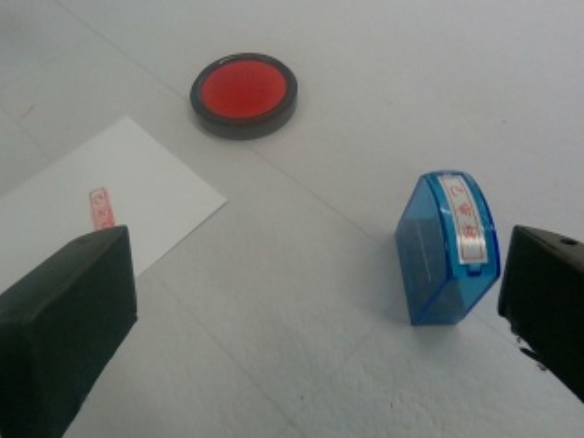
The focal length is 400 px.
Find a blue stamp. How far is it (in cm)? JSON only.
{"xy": [446, 247], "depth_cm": 14.0}
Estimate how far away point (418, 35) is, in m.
0.290
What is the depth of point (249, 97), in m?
0.248
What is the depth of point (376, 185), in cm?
22.2
